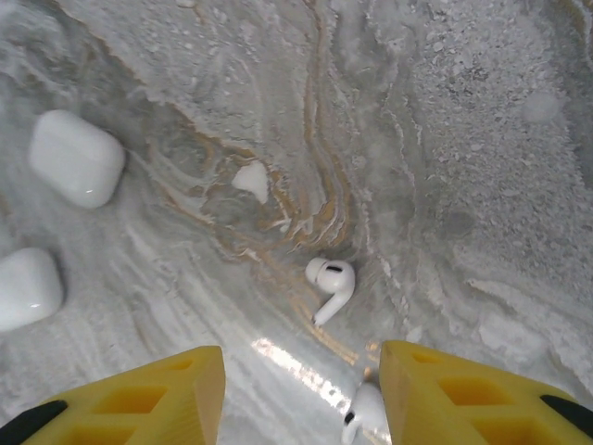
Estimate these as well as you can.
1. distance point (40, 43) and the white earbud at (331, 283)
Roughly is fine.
Around 24 cm.
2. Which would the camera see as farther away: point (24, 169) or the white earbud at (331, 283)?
Point (24, 169).
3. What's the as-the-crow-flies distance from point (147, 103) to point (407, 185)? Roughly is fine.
Around 15 cm.
